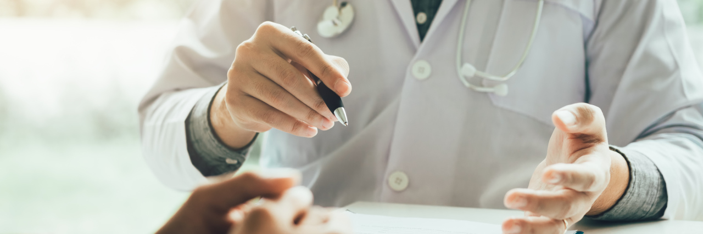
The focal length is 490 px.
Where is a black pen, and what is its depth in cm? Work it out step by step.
Position in the image: (328, 92)
Edge pixels: (293, 27), (345, 125)
Size in pixels = √((345 - 293)² + (125 - 27)²) = 111 px
Real size ≈ 9.5 cm
Depth = focal length × real size / size in pixels = 490 × 9.5 / 111 = 41.9 cm
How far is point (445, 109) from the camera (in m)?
0.624
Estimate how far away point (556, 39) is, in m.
0.617
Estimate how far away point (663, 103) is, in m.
0.566
